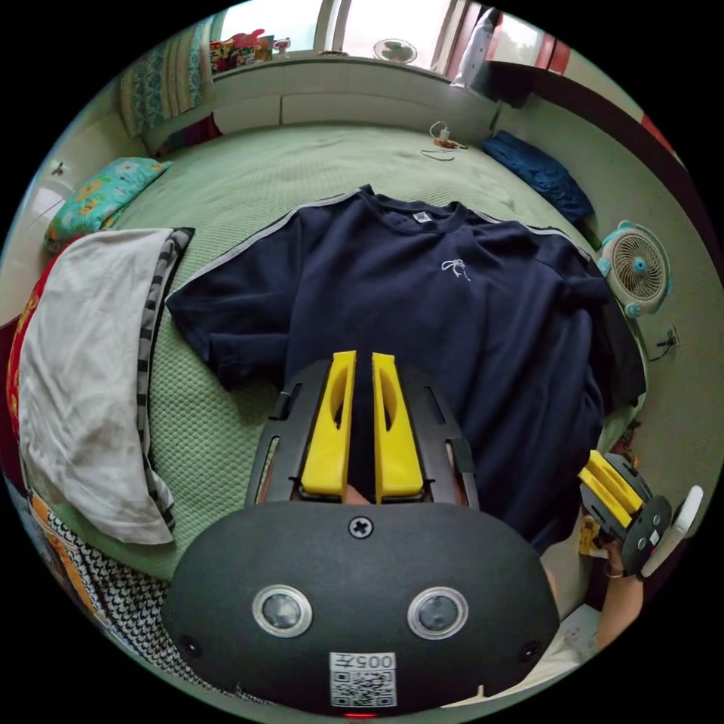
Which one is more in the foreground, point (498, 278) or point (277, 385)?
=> point (277, 385)
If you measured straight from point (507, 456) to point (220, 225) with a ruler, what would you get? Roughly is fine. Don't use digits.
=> twenty inches
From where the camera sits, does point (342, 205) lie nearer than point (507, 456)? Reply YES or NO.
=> NO
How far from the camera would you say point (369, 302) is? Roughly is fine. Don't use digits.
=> nine inches
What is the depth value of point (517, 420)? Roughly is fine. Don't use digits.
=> eight inches
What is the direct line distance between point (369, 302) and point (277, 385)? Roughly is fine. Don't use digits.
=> five inches
